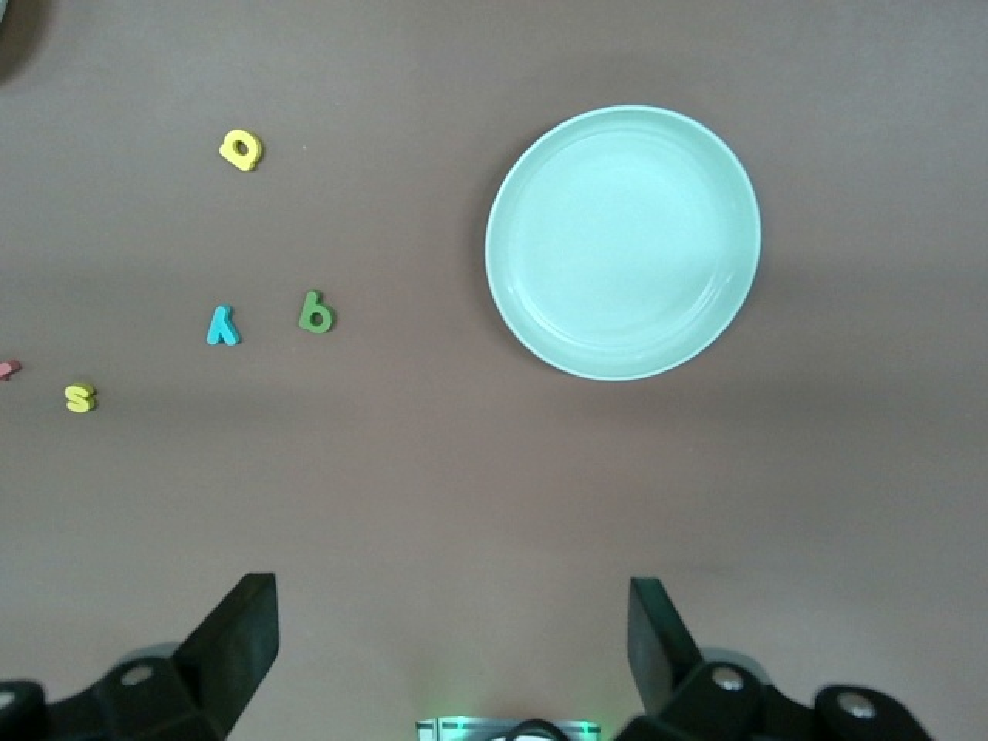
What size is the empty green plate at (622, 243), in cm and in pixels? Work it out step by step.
True size ≈ 20.0 cm
Edge pixels: (485, 243), (761, 243)
Size in the image = 761 - 485 = 276 px
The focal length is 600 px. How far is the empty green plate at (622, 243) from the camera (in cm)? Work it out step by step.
Depth = focal length · true size / size in the image = 600 · 20.0 / 276 = 43.5 cm
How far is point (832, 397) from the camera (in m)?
0.495
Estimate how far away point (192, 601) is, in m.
0.592
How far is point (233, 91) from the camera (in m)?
0.426
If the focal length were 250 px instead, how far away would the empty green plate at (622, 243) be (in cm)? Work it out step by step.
Depth = focal length · true size / size in the image = 250 · 20.0 / 276 = 18.1 cm
